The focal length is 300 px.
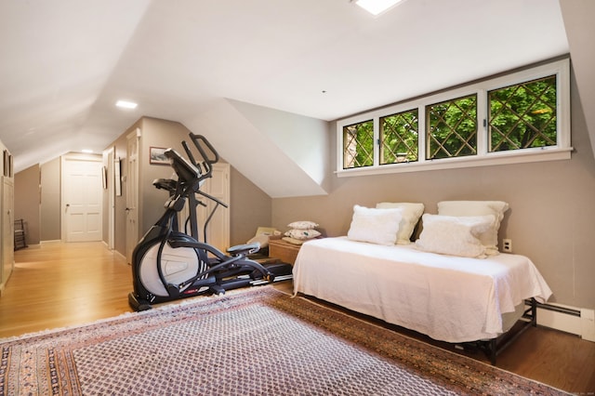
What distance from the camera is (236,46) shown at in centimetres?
240

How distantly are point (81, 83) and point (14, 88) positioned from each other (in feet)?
2.04

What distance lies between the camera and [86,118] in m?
4.53

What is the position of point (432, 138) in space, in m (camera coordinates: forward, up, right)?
(3.45, 0.68, 1.53)

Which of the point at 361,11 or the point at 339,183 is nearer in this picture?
the point at 361,11

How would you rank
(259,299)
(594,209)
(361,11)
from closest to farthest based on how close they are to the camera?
(361,11)
(594,209)
(259,299)

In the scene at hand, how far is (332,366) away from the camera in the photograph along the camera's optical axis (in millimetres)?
1862

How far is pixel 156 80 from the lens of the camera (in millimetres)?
3113

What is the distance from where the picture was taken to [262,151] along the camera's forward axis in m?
4.41

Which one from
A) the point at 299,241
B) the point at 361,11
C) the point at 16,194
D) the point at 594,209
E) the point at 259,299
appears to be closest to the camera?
the point at 361,11

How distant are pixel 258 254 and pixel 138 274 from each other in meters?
2.39

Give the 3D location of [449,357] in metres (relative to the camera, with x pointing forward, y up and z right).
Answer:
(2.00, -1.05, 1.00)

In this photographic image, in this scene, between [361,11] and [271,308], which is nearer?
[361,11]

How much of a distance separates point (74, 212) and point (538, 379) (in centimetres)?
934

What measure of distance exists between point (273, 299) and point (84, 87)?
2.91 metres

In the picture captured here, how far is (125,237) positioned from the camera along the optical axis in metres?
5.34

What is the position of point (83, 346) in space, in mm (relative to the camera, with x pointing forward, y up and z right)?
(2088, -1017, -1470)

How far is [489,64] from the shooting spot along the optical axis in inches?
104

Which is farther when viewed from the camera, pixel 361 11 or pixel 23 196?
pixel 23 196

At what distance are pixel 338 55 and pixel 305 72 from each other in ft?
1.46

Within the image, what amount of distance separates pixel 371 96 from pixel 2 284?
4563mm

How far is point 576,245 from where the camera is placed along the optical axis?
2.40 meters

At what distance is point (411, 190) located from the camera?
140 inches
